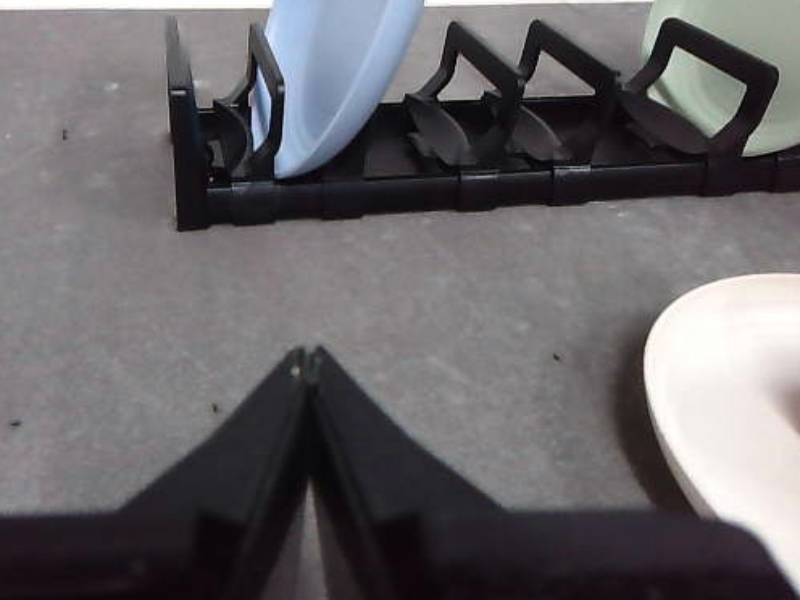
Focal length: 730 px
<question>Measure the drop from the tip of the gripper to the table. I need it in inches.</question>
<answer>Approximately 4.7 inches.</answer>
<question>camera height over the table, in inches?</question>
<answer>Approximately 8.4 inches.</answer>
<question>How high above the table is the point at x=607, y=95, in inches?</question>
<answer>Approximately 2.5 inches.</answer>
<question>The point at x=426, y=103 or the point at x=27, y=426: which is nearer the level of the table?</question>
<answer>The point at x=27, y=426.</answer>
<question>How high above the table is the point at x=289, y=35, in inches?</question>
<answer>Approximately 2.6 inches.</answer>
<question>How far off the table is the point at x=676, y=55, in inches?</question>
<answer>Approximately 2.0 inches.</answer>
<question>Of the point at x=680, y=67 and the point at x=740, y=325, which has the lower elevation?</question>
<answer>The point at x=740, y=325.</answer>
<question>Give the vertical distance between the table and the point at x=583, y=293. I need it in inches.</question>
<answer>Approximately 0.0 inches.</answer>
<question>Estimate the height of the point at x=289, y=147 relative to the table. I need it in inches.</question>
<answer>Approximately 1.4 inches.</answer>
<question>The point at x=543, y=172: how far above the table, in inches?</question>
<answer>Approximately 0.7 inches.</answer>
